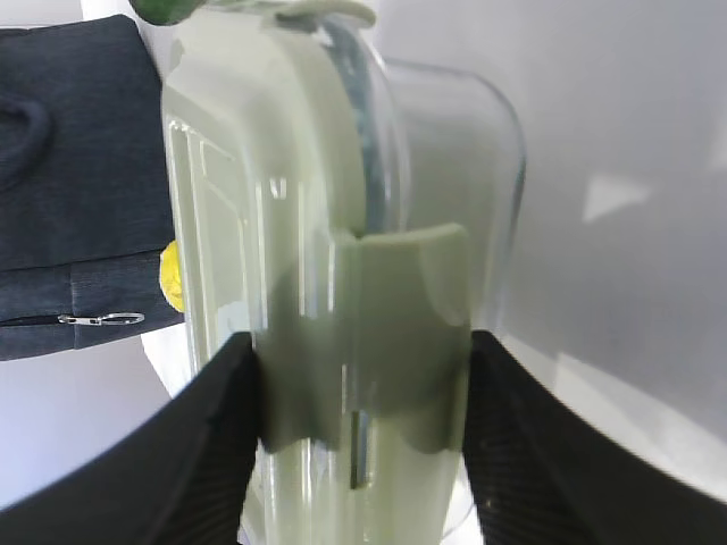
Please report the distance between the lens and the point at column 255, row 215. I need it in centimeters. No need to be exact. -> 10 cm
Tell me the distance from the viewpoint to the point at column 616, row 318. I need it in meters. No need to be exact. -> 0.11 m
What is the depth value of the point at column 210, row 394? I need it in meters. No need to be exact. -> 0.09 m
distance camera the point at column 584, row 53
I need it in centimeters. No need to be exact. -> 11 cm
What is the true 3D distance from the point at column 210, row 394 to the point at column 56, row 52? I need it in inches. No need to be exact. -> 16 in
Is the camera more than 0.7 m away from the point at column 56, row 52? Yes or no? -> no
